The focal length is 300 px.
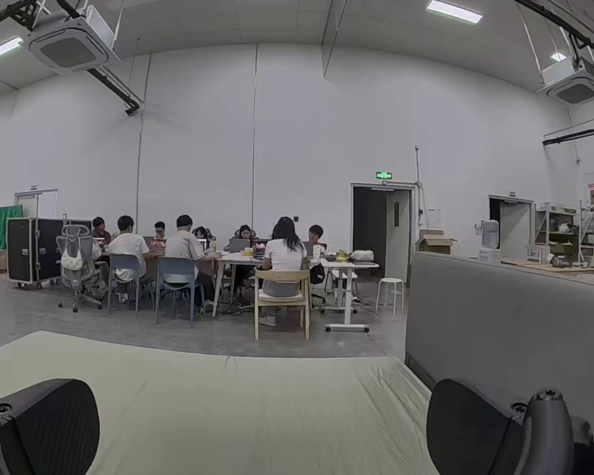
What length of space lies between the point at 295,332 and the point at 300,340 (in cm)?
22.5

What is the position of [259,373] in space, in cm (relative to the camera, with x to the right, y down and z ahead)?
(-14.8, 56.9, 114.2)

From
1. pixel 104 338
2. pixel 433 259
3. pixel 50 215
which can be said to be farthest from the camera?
pixel 50 215

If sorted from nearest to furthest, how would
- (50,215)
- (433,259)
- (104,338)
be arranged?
(433,259), (104,338), (50,215)

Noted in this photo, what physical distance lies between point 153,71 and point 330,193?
521.5 centimetres

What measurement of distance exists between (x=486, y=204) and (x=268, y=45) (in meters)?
6.710

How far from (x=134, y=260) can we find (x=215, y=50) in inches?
220.22

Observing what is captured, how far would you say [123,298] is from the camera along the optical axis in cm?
385.9

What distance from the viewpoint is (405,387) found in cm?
102.4

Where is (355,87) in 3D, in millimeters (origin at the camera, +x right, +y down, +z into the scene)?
(1451, -3521, 6363)

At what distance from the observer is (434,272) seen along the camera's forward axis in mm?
1092

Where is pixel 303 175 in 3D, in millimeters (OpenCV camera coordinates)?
(147, -1331, 6281)

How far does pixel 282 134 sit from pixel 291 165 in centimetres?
71.7

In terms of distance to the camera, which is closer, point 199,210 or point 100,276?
point 100,276

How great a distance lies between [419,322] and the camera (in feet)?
3.864

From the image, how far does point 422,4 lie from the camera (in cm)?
444.0

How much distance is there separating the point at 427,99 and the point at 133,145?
7201mm

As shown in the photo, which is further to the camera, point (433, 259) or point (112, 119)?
point (112, 119)

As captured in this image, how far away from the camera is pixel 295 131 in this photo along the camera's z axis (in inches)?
246.27

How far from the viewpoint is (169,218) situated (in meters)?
6.038

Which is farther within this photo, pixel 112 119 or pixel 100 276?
pixel 112 119

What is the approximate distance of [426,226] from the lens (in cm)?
654.7

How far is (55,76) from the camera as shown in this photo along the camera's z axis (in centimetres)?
566.3
